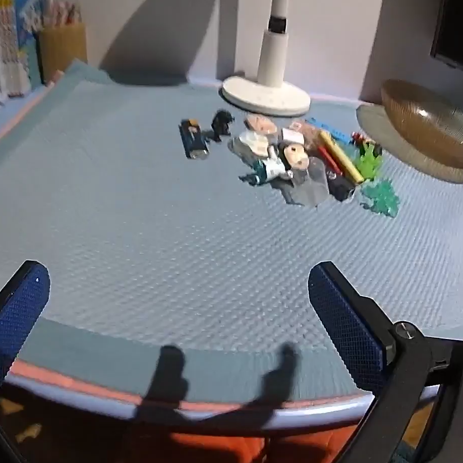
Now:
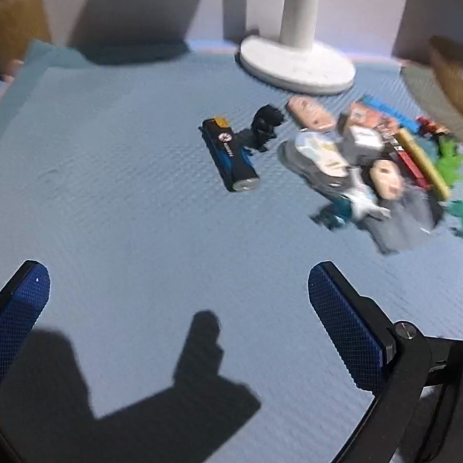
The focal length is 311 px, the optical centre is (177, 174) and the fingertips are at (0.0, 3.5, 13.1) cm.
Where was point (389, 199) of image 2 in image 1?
[295, 168]
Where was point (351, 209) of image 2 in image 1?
[265, 171]
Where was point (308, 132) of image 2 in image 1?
[252, 132]
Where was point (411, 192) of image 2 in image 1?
[324, 173]
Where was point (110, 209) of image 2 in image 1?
[105, 174]
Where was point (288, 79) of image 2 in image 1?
[253, 104]
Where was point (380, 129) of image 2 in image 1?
[306, 133]
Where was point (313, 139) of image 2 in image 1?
[253, 135]
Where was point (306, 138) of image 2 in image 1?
[248, 134]
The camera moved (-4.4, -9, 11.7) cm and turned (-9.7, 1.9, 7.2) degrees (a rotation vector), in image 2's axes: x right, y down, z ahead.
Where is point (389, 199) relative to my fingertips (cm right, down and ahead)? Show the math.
In image 1: (295, 168)
Lens distortion: too large to triangulate
Depth ~ 18.4 cm
Right of the camera ~ 15.0 cm
Down from the camera ~ 1.8 cm
Offset = (right, down, depth) - fingertips = (15.0, 1.8, 18.4) - (0.0, 3.5, 13.1) = (15.0, -1.7, 5.3) cm
Between the fingers? no
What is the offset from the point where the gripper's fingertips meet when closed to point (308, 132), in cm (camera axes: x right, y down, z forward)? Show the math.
In image 1: (252, 132)
Lens distortion: too large to triangulate
Depth ~ 24.9 cm
Right of the camera ~ 11.2 cm
Down from the camera ~ -3.6 cm
Offset = (right, down, depth) - fingertips = (11.2, -3.6, 24.9) - (0.0, 3.5, 13.1) = (11.2, -7.1, 11.8) cm
Between the fingers? no
